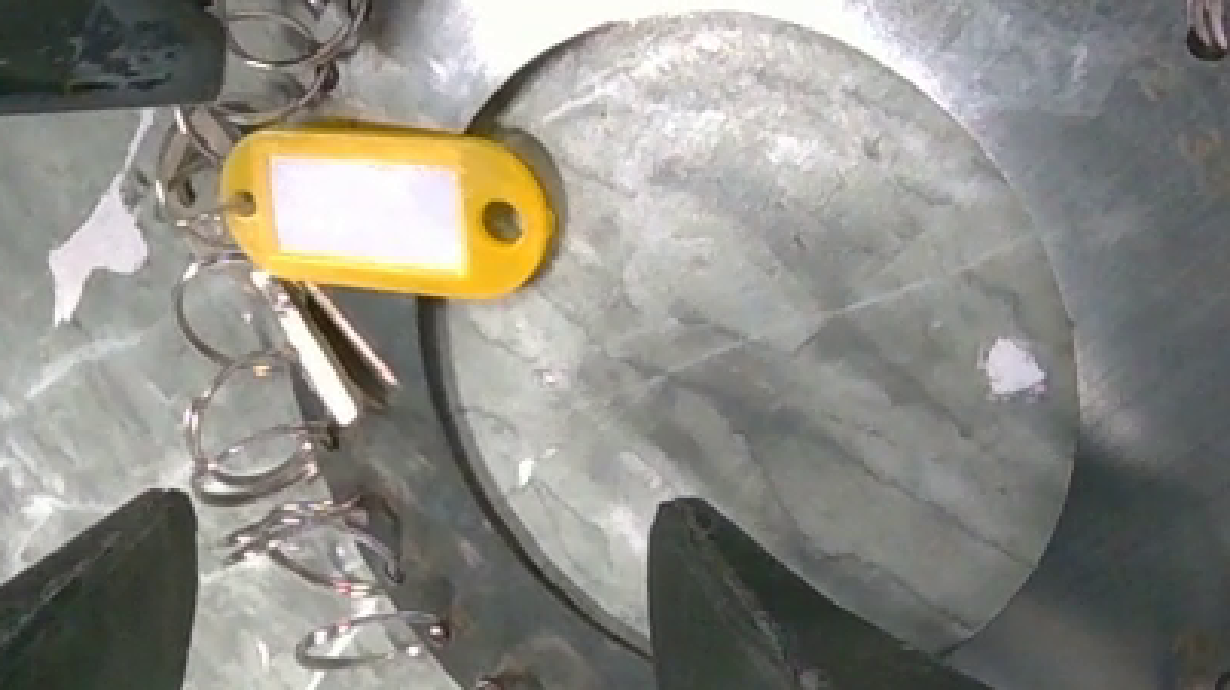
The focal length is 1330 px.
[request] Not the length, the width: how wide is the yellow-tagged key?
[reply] 22 mm
